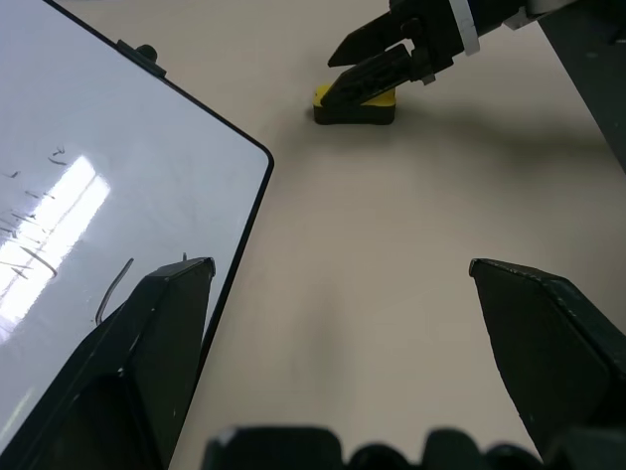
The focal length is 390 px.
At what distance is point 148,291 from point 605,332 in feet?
0.258

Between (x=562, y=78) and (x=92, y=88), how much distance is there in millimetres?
390

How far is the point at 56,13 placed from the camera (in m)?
0.231

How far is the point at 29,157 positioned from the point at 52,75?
57 mm

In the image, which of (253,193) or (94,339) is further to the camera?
(253,193)

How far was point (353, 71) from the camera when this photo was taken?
29.5 centimetres

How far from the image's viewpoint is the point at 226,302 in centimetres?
21.3

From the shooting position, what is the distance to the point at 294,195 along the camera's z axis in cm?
27.2

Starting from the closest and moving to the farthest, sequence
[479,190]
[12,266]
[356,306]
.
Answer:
[12,266]
[356,306]
[479,190]

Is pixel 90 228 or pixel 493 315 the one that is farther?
pixel 90 228

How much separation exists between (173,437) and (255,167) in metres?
0.215

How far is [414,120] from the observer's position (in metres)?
0.323

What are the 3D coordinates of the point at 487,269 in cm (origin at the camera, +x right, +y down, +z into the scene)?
(4.3, 0.9, 9.6)

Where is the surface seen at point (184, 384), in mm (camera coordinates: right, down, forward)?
(-26, 30, 78)

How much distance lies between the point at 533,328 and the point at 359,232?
180 mm

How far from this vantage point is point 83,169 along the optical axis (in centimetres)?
19.8

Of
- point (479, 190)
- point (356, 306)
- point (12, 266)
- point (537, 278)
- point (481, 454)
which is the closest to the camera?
point (481, 454)

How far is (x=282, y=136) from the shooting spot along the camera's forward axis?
0.310 m

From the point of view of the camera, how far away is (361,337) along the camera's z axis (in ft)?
0.686

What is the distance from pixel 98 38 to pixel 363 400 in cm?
26.4

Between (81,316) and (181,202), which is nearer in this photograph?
(81,316)

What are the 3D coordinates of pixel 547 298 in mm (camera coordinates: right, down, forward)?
(43, 12, 71)

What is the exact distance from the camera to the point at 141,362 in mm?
61
